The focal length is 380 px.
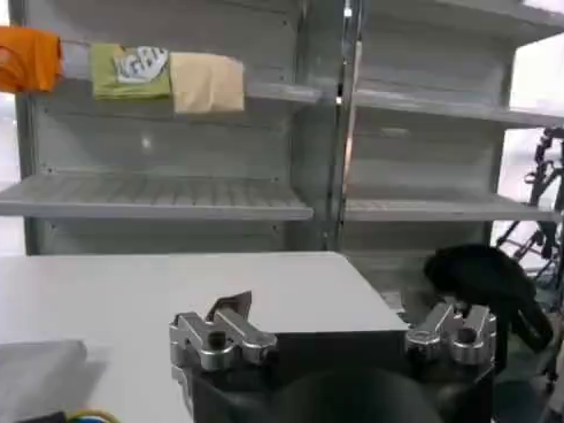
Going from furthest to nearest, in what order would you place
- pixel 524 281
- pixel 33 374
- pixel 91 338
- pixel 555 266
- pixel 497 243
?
pixel 497 243 → pixel 555 266 → pixel 524 281 → pixel 91 338 → pixel 33 374

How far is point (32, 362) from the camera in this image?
0.327m

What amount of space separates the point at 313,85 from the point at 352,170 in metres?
0.428

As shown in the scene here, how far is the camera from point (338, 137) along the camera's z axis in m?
1.071

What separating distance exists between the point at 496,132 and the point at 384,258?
0.787 metres

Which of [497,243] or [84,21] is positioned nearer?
[84,21]

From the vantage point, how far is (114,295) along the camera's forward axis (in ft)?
1.592

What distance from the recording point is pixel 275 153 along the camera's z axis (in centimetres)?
153.1

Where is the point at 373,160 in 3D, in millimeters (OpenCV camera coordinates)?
(395, -218, 1601)

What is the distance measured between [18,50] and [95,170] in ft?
1.716

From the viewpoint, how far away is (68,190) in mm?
1215

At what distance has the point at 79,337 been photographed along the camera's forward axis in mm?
398

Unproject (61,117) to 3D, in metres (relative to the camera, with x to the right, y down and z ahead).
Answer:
(-0.751, -0.320, 1.383)

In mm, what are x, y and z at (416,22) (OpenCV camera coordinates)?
(545, -764, 1498)

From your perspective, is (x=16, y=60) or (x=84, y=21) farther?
(x=84, y=21)

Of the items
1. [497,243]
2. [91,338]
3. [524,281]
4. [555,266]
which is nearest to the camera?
[91,338]

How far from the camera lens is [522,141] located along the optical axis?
1747 mm

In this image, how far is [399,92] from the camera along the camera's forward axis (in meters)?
1.595

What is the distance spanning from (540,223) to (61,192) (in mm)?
1981

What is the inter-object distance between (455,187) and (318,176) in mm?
847

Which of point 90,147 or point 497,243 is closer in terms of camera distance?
point 90,147

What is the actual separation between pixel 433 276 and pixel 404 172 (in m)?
0.465

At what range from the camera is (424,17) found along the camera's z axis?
1428 millimetres
